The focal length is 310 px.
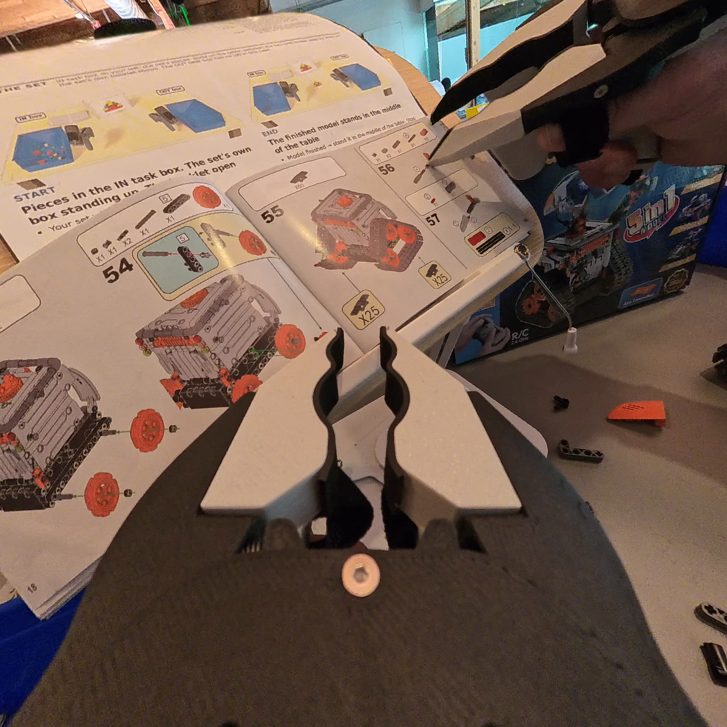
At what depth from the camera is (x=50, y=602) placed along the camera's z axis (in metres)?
0.124

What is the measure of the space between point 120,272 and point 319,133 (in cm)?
15.2

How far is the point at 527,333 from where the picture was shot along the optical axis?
0.380 meters

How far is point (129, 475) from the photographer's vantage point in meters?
0.126

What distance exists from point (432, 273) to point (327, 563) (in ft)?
0.550

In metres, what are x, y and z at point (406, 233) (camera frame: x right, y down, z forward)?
(0.027, -0.082, 0.191)

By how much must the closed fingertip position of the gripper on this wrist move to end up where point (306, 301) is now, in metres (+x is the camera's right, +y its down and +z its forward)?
(-0.029, -0.016, 0.006)

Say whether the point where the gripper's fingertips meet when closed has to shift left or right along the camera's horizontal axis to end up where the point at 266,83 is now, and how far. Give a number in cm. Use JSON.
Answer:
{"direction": "left", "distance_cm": 6.5}

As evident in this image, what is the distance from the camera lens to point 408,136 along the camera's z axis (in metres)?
0.221

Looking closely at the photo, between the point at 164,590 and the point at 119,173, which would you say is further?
the point at 119,173

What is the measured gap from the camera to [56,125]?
6.30 inches

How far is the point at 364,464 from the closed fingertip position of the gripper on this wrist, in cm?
19.3

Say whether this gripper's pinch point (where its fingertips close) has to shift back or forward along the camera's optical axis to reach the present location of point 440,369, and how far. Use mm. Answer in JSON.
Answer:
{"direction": "back", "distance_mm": 48}

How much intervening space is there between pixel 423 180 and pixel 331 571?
0.759 ft

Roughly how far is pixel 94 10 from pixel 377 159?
20.737 feet

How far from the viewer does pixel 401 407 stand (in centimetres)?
9.0

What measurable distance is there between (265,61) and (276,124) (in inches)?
2.40

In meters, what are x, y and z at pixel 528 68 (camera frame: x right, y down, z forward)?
(0.110, -0.197, 0.204)

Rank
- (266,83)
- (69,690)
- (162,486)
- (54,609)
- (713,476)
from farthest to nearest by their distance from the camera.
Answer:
1. (713,476)
2. (266,83)
3. (54,609)
4. (162,486)
5. (69,690)

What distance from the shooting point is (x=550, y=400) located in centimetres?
31.9

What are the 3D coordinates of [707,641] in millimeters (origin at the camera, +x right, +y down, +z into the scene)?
(195, 157, 172)

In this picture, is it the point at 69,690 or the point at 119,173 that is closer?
the point at 69,690

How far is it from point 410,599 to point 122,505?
0.441 feet

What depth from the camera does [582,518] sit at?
61mm

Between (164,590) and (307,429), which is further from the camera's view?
(307,429)

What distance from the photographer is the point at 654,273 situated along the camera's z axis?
365 millimetres

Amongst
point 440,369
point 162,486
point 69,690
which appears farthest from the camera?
point 440,369
